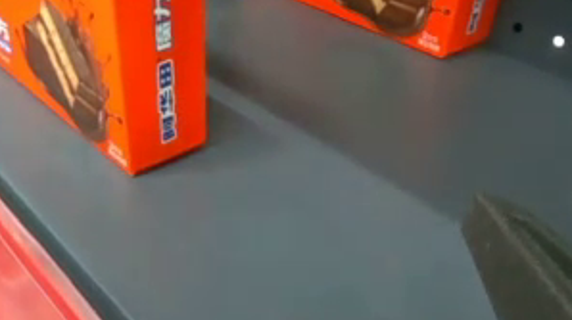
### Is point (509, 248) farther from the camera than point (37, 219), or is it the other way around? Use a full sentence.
Between point (37, 219) and point (509, 248), the one that lies farther from the camera is point (37, 219).

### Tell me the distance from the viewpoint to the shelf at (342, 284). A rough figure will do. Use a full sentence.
Seen from the camera, the shelf at (342, 284) lies at a depth of 222mm.

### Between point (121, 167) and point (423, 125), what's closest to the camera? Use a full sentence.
In this photo, of point (121, 167) and point (423, 125), the one closer to the camera is point (121, 167).

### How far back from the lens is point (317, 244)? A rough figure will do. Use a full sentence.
The estimated depth of point (317, 244) from the camera is 239mm.

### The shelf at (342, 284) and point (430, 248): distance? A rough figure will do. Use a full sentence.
The 3D distance between the shelf at (342, 284) and point (430, 248) comes to 39mm.

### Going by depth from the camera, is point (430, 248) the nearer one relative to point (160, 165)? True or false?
true

